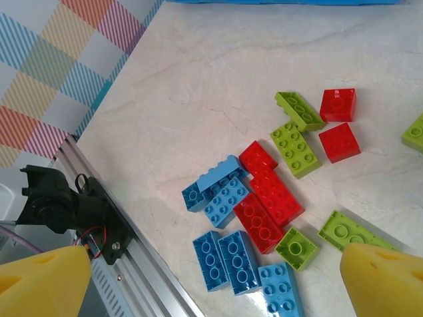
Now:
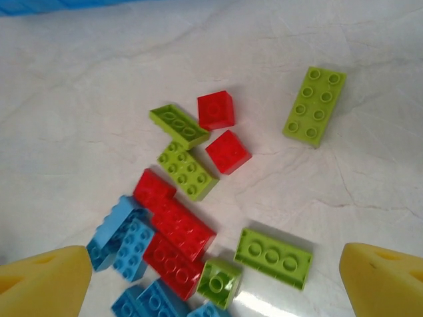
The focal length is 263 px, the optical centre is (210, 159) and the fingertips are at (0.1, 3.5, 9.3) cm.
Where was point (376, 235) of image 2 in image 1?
out of view
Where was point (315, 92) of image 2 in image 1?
out of view
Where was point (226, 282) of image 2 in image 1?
[305, 249]
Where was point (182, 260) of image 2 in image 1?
[268, 220]
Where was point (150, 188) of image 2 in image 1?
[256, 156]
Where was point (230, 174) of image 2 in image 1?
[334, 163]
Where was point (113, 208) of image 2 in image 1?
[219, 163]
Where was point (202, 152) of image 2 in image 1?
[313, 137]
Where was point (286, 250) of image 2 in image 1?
[372, 241]
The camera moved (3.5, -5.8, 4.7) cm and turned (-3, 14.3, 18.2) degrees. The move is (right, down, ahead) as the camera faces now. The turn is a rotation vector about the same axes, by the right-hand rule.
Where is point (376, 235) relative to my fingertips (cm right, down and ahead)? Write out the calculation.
Same point in image 1: out of view, so can't triangulate
Depth by eye: about 20.8 cm
Right of the camera: about 13.4 cm
Down from the camera: about 6.1 cm
Offset = (right, down, depth) - fingertips = (13.4, 6.1, 20.8) - (0.1, 3.5, 9.3) = (13.3, 2.6, 11.5) cm
Between the fingers? no
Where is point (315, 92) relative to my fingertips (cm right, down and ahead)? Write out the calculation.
Same point in image 1: out of view, so can't triangulate
Depth by eye: about 22.4 cm
Right of the camera: about 9.1 cm
Down from the camera: about -5.7 cm
Offset = (right, down, depth) - fingertips = (9.1, -5.7, 22.4) - (0.1, 3.5, 9.3) = (9.0, -9.2, 13.1) cm
Between the fingers? no
